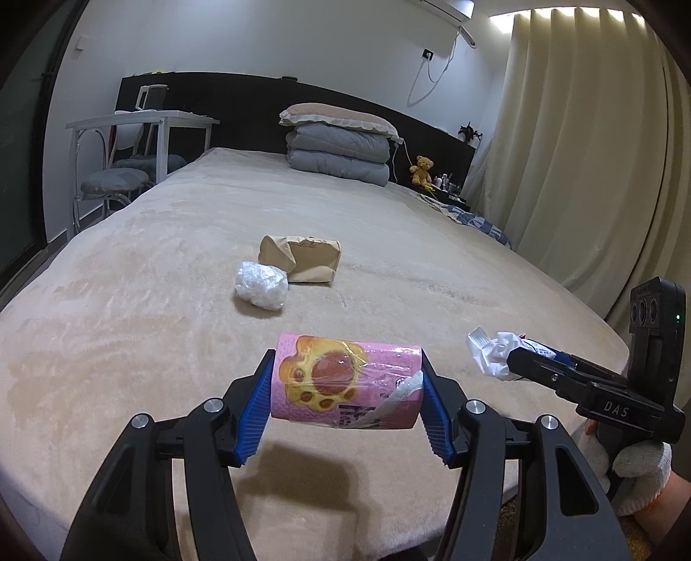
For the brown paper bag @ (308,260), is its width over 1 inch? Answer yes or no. yes
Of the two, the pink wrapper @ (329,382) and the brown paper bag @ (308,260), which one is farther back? the brown paper bag
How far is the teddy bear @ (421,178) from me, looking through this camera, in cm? about 199 centimeters
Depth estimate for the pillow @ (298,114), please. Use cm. about 123 centimeters
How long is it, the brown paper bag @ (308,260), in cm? about 10 centimeters
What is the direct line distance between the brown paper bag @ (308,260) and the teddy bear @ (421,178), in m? about 1.99 meters
